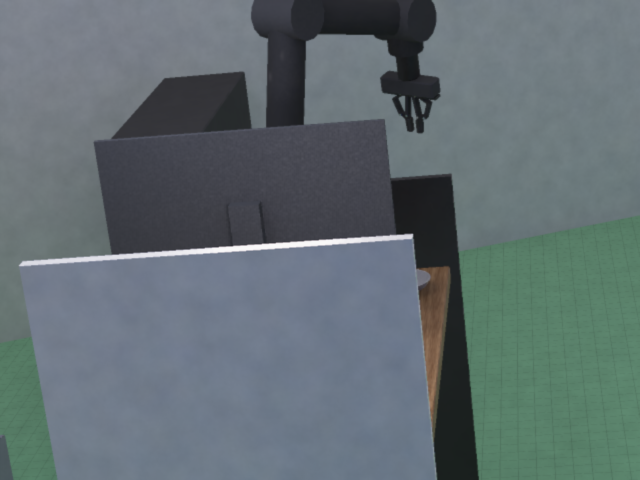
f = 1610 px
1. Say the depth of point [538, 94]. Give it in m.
5.71 m
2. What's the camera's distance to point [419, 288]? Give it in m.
3.07 m
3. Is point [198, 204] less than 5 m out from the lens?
yep
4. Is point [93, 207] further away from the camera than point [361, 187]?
yep
